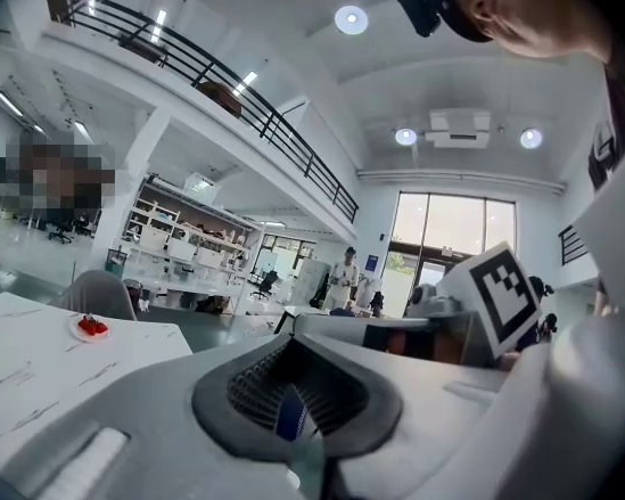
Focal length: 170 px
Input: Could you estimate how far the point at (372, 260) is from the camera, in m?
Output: 4.88
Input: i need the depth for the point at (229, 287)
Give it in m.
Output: 2.95
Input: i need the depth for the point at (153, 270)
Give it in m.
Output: 1.76
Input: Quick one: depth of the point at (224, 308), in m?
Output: 2.59
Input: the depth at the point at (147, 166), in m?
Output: 1.34
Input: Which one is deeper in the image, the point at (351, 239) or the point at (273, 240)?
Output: point at (273, 240)
